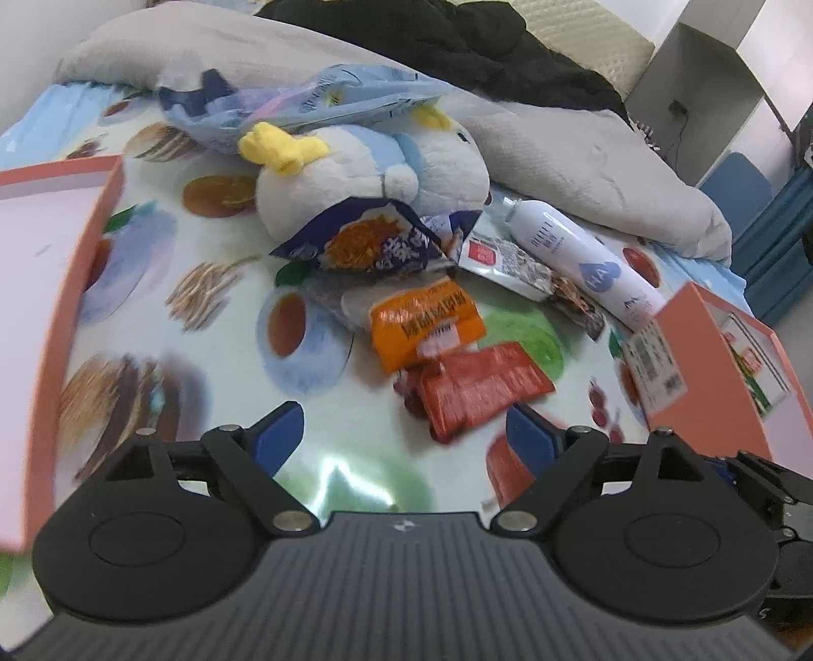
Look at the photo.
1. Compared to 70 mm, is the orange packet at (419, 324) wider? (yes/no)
no
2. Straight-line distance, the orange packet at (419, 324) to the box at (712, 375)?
27.2 cm
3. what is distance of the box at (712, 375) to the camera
25.7 cm
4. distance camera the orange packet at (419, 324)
24.5 cm
